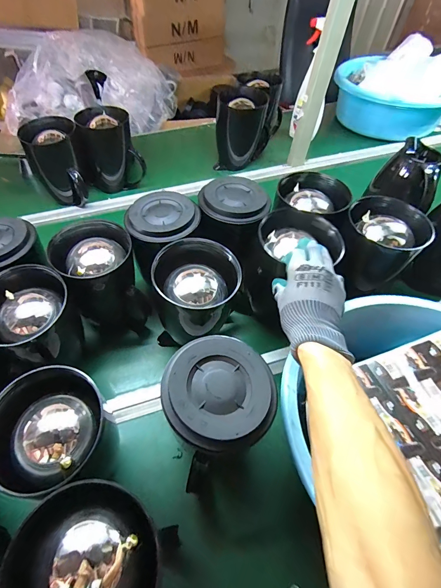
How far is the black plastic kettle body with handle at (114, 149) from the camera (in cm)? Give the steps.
Endpoints: (93, 106), (122, 190)
Actual span ~ 23.5 cm
Span in pixels = sqrt((122 - 93)**2 + (190 - 106)**2) = 89 px
Focal length ~ 320 px
Depth = focal length * actual span / span in pixels = 320 * 23.5 / 89 = 84.5 cm
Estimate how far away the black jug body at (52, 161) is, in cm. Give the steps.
Endpoints: (46, 116), (63, 205)
Actual span ~ 22.5 cm
Span in pixels = sqrt((63 - 46)**2 + (205 - 116)**2) = 91 px
Depth = focal length * actual span / span in pixels = 320 * 22.5 / 91 = 79.1 cm
